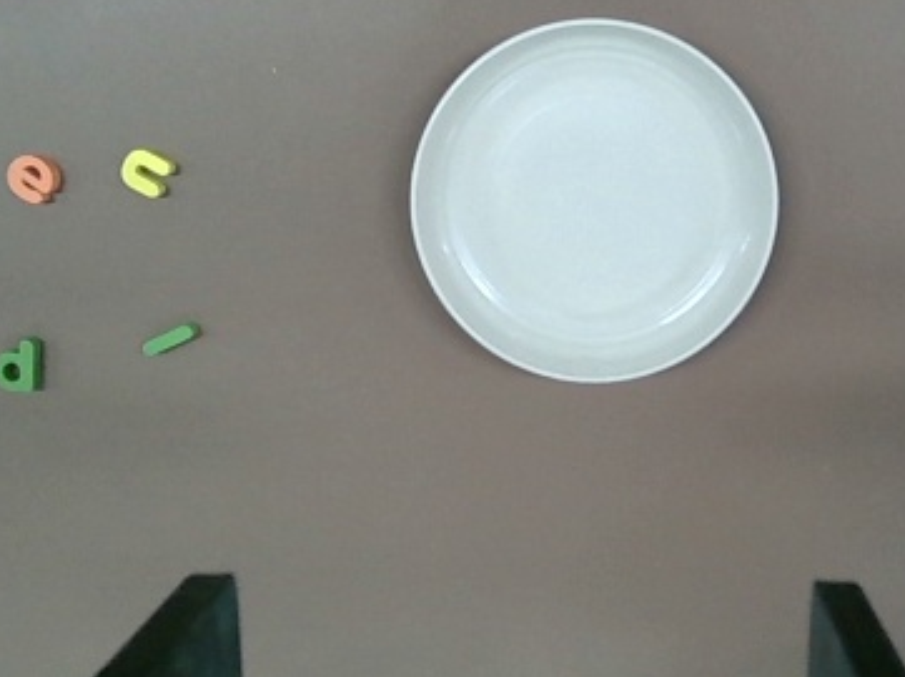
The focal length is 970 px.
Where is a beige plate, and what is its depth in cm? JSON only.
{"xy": [592, 199], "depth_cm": 54.4}
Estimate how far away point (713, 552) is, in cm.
58.8
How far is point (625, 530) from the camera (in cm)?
58.6
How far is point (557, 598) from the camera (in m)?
0.59
